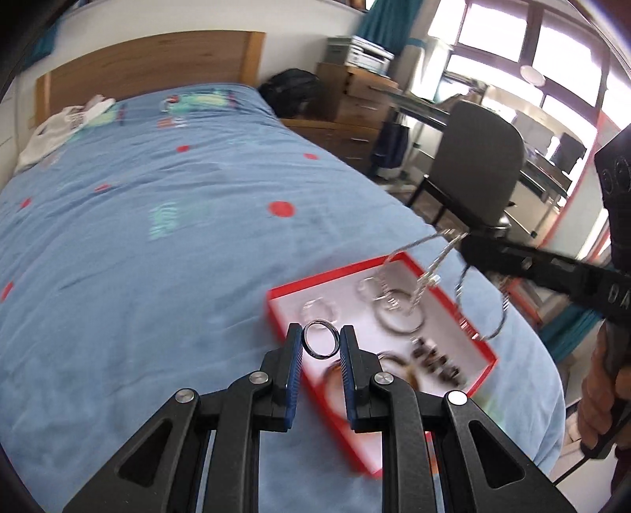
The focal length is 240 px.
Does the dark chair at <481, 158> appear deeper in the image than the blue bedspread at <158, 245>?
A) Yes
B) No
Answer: A
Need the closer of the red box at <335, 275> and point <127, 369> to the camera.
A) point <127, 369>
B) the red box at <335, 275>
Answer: A
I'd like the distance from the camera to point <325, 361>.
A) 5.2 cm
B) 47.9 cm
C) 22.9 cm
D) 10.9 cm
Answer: C
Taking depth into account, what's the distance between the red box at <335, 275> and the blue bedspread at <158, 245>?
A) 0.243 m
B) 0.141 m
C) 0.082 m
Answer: A
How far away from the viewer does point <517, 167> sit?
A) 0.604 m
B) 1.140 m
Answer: A
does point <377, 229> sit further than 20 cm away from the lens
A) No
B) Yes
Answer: B
